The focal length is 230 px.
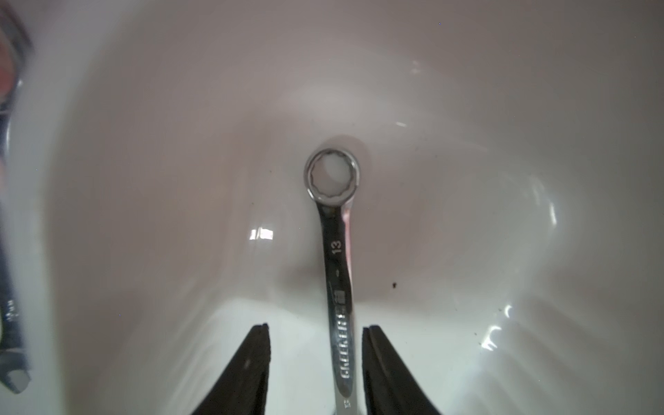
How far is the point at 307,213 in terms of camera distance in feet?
0.360

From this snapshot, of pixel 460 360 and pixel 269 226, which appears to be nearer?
pixel 269 226

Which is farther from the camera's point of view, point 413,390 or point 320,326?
point 320,326

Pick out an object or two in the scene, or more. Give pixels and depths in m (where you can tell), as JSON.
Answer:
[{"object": "storage box", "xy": [143, 143]}, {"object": "wrench", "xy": [337, 251], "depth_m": 0.110}]

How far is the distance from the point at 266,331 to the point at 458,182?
0.098 meters

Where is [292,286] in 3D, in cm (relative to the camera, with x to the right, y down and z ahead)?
(-1.7, 4.0, 12.5)

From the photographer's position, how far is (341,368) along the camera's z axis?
132mm

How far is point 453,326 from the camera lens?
13.1 cm

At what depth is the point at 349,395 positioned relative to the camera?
139 millimetres

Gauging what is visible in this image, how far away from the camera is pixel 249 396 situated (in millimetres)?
71

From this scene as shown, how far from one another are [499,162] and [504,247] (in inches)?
1.56

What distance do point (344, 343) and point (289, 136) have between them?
4.11 inches

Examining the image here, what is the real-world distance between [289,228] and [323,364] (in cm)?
8.6

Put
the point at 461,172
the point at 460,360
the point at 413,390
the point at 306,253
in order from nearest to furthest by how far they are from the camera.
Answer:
the point at 413,390 < the point at 461,172 < the point at 306,253 < the point at 460,360

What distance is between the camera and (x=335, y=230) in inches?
4.18

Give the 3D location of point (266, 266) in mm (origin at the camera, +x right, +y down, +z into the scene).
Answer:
(-30, 29, 121)

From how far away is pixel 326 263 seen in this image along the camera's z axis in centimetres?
11.4

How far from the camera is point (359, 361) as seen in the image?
0.133 metres
